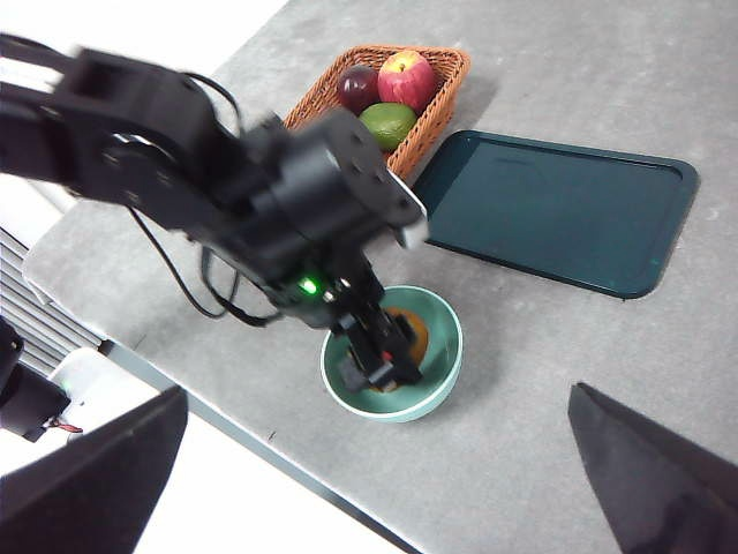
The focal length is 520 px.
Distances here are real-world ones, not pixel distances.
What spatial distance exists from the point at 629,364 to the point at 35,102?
0.420 m

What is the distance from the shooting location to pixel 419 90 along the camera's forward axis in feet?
1.982

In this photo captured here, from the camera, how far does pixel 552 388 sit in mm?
419

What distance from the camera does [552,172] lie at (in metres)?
0.545

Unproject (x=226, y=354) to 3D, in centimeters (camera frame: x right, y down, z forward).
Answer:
(-15.8, 8.3, 54.3)

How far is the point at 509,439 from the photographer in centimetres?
40.6

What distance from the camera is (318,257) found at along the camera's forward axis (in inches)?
12.66

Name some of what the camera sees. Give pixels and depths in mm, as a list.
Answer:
- dark green tray [552,209]: 517 mm
- counter [552,346]: 439 mm

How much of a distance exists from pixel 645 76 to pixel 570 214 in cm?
21.6

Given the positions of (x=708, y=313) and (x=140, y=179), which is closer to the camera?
(x=140, y=179)

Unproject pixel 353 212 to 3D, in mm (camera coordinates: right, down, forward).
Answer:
(-14, -34, 282)

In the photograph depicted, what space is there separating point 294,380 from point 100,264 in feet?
1.211

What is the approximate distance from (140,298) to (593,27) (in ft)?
2.175

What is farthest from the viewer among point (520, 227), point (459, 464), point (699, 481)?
point (520, 227)

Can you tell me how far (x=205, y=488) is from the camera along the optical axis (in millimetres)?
464

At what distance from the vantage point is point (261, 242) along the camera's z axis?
29.5 cm

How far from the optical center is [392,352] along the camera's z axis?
1.235 feet

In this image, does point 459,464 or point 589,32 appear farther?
point 589,32
